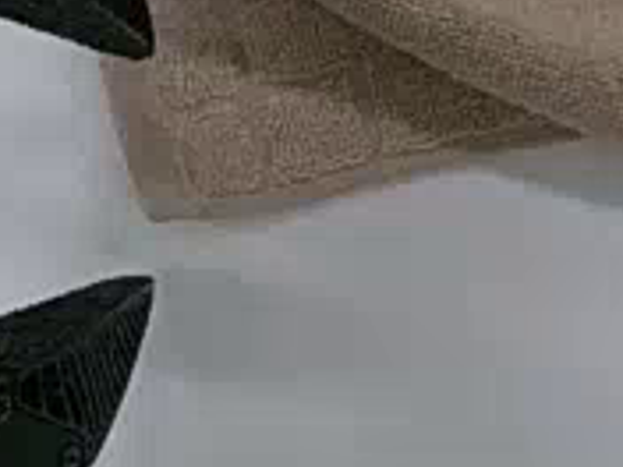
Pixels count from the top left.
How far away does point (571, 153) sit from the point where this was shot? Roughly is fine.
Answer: 0.22 m
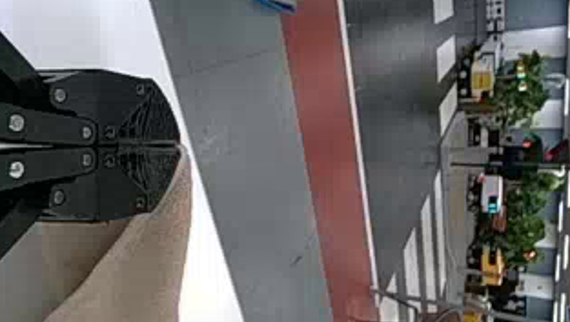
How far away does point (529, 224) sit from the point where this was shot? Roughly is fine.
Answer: 9.12 m
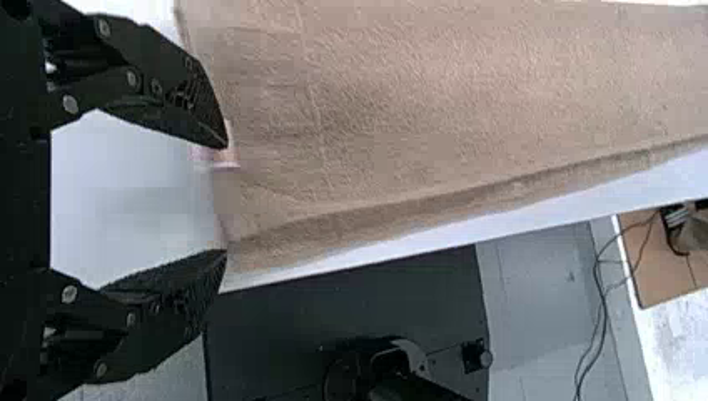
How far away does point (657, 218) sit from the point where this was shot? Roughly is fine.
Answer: 1.51 m
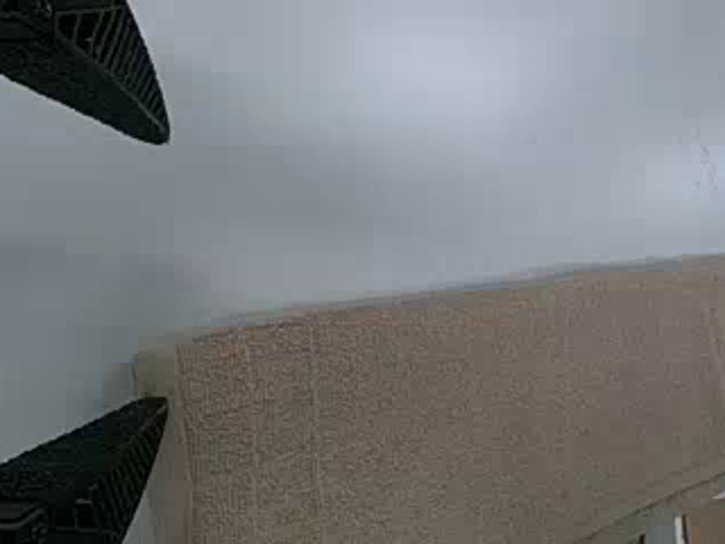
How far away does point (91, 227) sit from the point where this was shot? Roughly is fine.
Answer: 0.20 m
